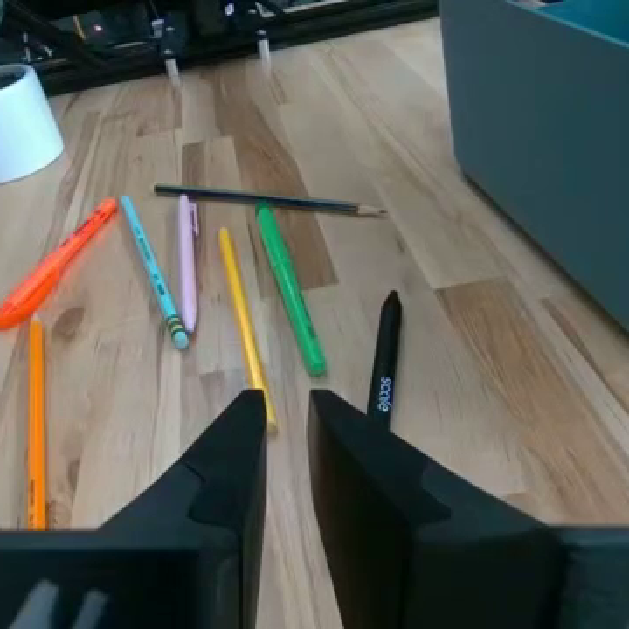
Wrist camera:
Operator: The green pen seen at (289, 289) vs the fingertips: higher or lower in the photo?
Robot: higher
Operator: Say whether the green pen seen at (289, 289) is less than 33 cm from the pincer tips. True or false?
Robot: true
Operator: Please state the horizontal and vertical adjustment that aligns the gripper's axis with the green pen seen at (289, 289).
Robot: right by 1.6 cm and down by 3.6 cm
